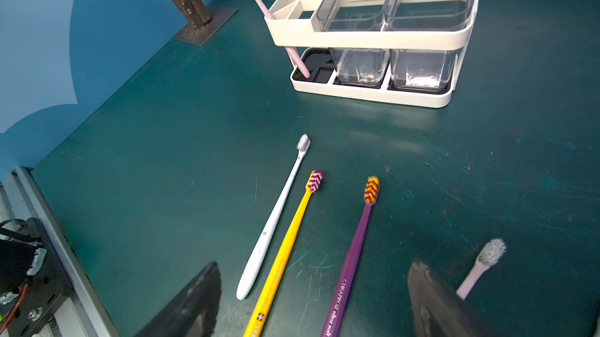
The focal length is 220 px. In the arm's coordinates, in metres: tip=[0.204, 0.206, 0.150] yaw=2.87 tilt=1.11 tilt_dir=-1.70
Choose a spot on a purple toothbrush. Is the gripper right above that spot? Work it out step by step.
Purple toothbrush: pixel (353, 263)
Going straight down, the gripper lands at: (352, 302)
Offset right in the image: about 0.004 m
Offset up in the image: about 0.029 m
Image right, in the arm's axes = (cos(yaw), sin(yaw)) = (cos(2.87), sin(2.87)) = (-0.963, 0.268)
Image up, in the arm's axes = (-sin(yaw), cos(yaw)) = (-0.268, -0.963)
Move = offset right * image right + offset up * image up = 0.004 * (-0.963, 0.268) + 0.029 * (-0.268, -0.963) = (-0.012, -0.027) m
Target = tip + move = (0.204, 0.206) + (-0.012, -0.027) = (0.192, 0.179) m
Distance to move = sqrt((-0.012)^2 + (-0.027)^2) = 0.030 m
Lined up (within 0.02 m)? 0.030 >= 0.02, so no
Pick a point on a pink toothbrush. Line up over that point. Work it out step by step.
Pink toothbrush: pixel (267, 13)
Going straight down, the gripper lands at: (352, 302)
Offset right in the image: about -0.062 m
Offset up in the image: about 0.270 m
Image right, in the arm's axes = (cos(yaw), sin(yaw)) = (cos(2.87), sin(2.87)) = (-0.963, 0.268)
Image up, in the arm's axes = (-sin(yaw), cos(yaw)) = (-0.268, -0.963)
Move = offset right * image right + offset up * image up = -0.062 * (-0.963, 0.268) + 0.270 * (-0.268, -0.963) = (-0.013, -0.277) m
Target = tip + move = (0.204, 0.206) + (-0.013, -0.277) = (0.191, -0.071) m
Distance to move = sqrt((-0.013)^2 + (-0.277)^2) = 0.277 m
Lined up to begin with (within 0.02 m)? 0.277 >= 0.02, so no
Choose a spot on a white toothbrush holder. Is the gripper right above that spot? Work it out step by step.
White toothbrush holder: pixel (371, 38)
Going straight down, the gripper lands at: (352, 302)
Offset right in the image: about 0.054 m
Offset up in the image: about 0.223 m
Image right, in the arm's axes = (cos(yaw), sin(yaw)) = (cos(2.87), sin(2.87)) = (-0.963, 0.268)
Image up, in the arm's axes = (-sin(yaw), cos(yaw)) = (-0.268, -0.963)
Move = offset right * image right + offset up * image up = 0.054 * (-0.963, 0.268) + 0.223 * (-0.268, -0.963) = (-0.112, -0.200) m
Target = tip + move = (0.204, 0.206) + (-0.112, -0.200) = (0.092, 0.006) m
Distance to move = sqrt((-0.112)^2 + (-0.200)^2) = 0.229 m
Lined up (within 0.02 m)? 0.229 >= 0.02, so no
